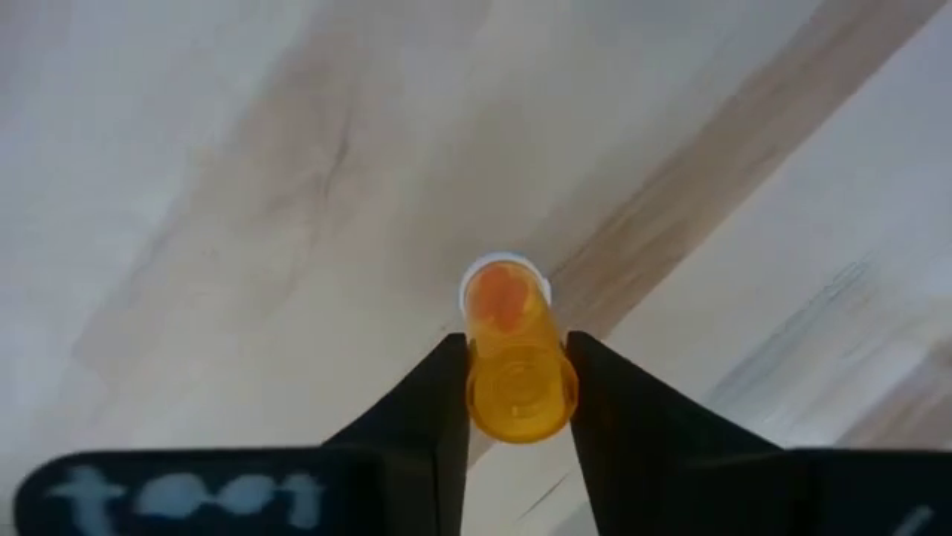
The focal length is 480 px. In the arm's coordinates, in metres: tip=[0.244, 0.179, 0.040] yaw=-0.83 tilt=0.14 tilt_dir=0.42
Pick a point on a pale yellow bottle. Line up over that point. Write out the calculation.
Pale yellow bottle: pixel (524, 381)
Where the gripper would land: (524, 357)
Gap right in the picture ≈ -0.003 m
Gap up in the picture ≈ 0.003 m
Picture right, in the arm's axes = (cos(yaw), sin(yaw)) = (cos(-0.83), sin(-0.83)) = (0.675, -0.738)
Picture up, in the arm's axes = (-sin(yaw), cos(yaw)) = (0.738, 0.675)
Move = gap right · picture right + gap up · picture up = -0.003 · (0.675, -0.738) + 0.003 · (0.738, 0.675) = (0.000, 0.004) m
Goal = tip + move = (0.244, 0.179) + (0.000, 0.004) = (0.244, 0.183) m
Distance to move = √(0.000² + 0.004²) = 0.004 m
Lined up before moving (within 0.02 m)? 0.004 < 0.02, so yes
